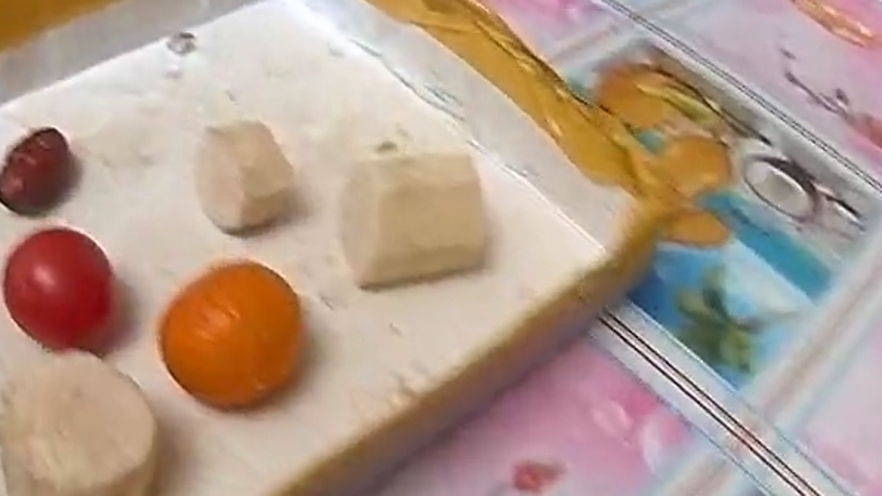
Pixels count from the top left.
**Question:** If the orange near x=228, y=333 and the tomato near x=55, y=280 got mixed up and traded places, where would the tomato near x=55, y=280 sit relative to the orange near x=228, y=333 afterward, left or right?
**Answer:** Right.

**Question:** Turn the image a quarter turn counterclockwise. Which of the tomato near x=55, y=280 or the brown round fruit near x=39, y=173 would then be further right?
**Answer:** The tomato.

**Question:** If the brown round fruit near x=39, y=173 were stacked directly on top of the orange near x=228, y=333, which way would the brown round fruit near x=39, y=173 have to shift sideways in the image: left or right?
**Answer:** Right.

